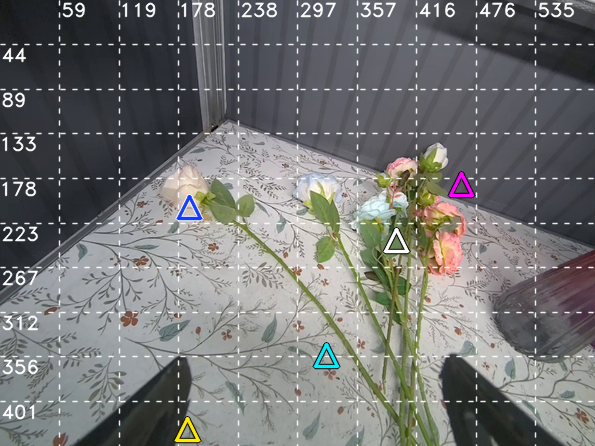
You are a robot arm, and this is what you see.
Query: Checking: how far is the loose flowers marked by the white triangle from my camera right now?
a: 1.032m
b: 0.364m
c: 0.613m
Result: b
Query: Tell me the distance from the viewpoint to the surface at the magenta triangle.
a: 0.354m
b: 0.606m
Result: b
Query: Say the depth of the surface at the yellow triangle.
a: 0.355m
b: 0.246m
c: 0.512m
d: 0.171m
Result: b
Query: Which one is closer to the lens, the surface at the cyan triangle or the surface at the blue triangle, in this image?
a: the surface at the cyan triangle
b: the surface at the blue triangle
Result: a
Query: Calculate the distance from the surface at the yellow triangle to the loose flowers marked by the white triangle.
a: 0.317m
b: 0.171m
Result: a
